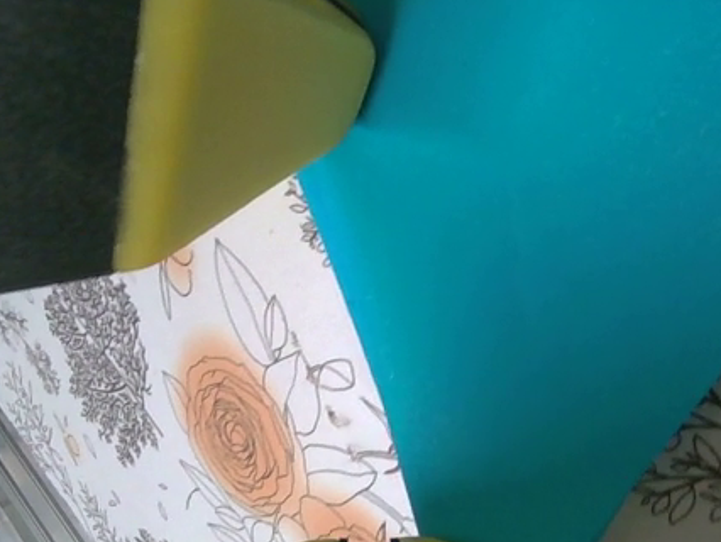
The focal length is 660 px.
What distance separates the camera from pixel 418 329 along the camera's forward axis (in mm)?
97

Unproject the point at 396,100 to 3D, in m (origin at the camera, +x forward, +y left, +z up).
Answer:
(0.090, -0.005, 0.023)

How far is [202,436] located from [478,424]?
3.27 inches

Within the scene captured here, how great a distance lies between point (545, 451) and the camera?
8.7 centimetres

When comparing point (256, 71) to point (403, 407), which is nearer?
point (256, 71)

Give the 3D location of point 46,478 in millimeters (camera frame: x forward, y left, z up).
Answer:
(244, 119, -78)

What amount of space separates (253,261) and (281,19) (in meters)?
0.061

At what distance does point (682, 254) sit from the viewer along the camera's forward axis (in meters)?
0.071

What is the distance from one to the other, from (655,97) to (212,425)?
115mm

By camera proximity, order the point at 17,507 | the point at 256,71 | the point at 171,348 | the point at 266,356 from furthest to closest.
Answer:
1. the point at 17,507
2. the point at 171,348
3. the point at 266,356
4. the point at 256,71

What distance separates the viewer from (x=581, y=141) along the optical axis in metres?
0.075

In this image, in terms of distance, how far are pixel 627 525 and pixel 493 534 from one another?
0.019 metres

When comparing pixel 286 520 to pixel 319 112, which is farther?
pixel 286 520

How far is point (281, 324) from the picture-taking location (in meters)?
0.122

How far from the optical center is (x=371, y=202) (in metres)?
0.097

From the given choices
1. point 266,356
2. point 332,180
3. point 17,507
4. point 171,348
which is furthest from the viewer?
point 17,507

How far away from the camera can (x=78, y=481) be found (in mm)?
221

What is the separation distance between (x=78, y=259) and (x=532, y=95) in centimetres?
5.4

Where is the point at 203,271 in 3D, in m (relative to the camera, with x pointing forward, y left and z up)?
(0.135, 0.032, 0.000)

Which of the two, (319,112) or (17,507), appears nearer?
(319,112)

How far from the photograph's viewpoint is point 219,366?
0.140 meters

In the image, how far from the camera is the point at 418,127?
3.49 inches
